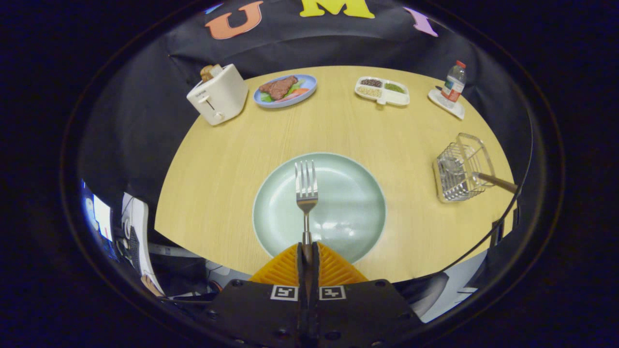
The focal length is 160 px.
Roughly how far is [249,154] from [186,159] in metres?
0.246

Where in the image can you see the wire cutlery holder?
(459, 169)

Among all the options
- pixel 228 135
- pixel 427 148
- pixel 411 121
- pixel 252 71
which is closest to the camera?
pixel 427 148

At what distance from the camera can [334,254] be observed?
113mm

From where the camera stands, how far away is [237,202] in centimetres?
26.5

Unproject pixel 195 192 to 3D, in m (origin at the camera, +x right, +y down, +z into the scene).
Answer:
(-0.284, 0.039, 0.291)

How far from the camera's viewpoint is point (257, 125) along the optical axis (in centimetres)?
35.2

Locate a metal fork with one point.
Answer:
[306, 186]

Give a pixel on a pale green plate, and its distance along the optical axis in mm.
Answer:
(353, 193), 236 mm

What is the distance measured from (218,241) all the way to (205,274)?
1257mm

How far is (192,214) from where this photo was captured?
265mm

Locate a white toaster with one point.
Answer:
(218, 95)

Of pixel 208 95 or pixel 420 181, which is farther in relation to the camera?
pixel 208 95

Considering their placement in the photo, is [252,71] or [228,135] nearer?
[228,135]

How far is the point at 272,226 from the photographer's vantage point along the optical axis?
22.6 centimetres

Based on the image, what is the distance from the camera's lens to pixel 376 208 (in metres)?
0.214

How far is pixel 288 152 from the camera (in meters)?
0.299

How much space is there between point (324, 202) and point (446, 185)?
0.211 metres

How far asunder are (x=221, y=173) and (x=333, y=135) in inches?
10.20

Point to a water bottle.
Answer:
[454,82]

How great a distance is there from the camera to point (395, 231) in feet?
0.678

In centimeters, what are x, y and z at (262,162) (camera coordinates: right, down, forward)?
(-10.2, -3.7, 29.8)

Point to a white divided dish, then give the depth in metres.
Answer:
(382, 90), 0.344 metres
